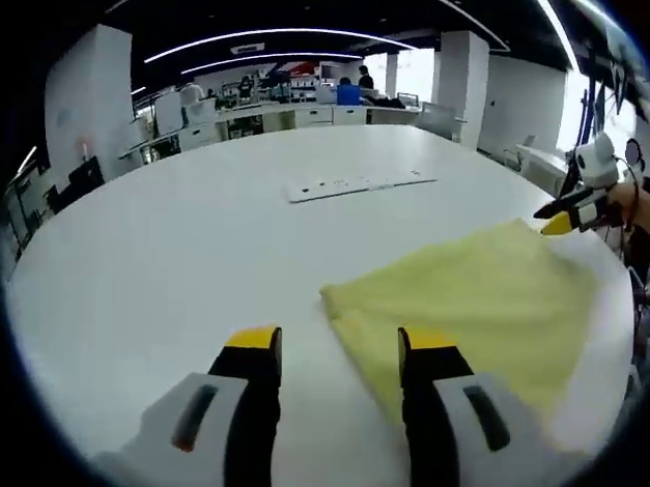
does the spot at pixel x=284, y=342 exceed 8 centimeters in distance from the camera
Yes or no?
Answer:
Yes
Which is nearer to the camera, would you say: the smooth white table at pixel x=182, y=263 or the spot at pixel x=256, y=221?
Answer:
The nearer one is the smooth white table at pixel x=182, y=263.
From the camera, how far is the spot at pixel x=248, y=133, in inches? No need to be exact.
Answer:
Estimated at 149 inches.
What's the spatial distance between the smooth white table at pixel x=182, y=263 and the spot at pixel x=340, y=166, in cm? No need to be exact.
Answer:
34 centimeters
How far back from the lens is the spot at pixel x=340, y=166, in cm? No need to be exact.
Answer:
About 42 centimeters from the camera.
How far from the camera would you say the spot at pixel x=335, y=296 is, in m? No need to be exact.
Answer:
Looks like 0.18 meters.
